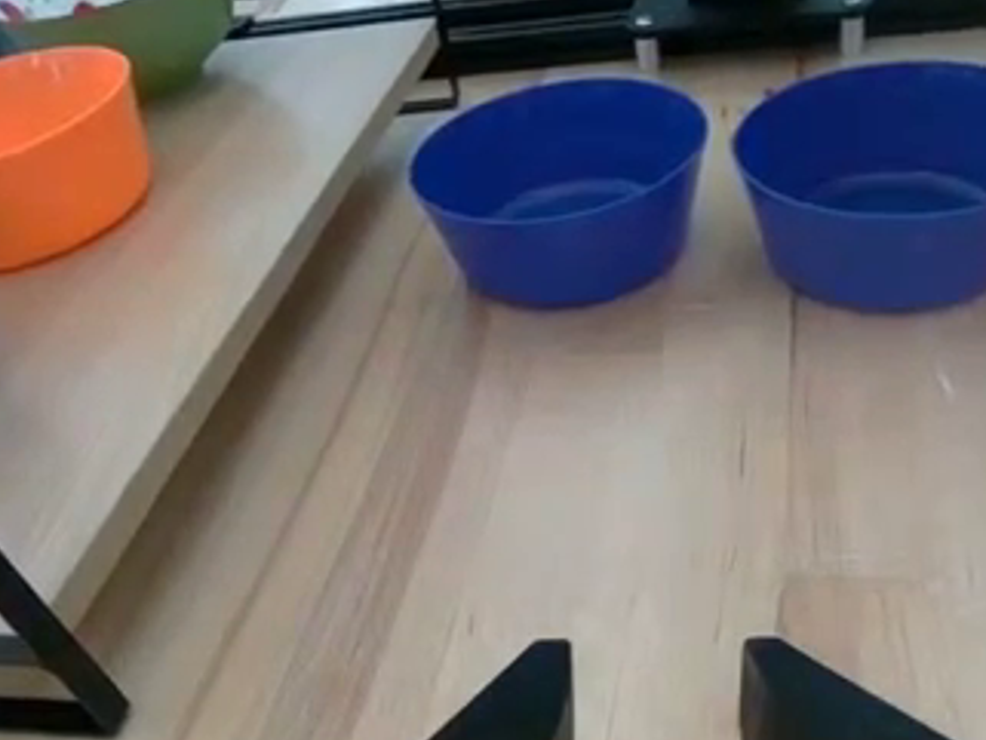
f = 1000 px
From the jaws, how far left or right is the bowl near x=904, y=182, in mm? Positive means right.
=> 129
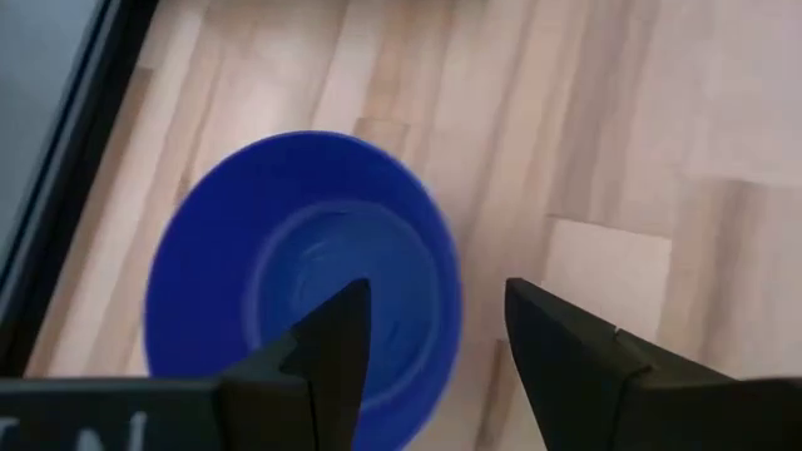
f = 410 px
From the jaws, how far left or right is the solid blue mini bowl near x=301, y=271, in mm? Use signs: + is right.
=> -57
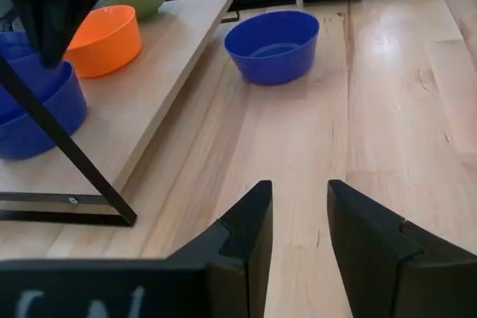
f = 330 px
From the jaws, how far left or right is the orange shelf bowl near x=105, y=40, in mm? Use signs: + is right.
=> -208
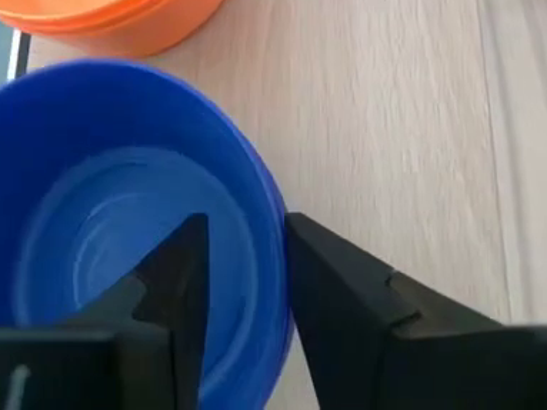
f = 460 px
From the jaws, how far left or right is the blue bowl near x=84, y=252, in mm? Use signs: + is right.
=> -52
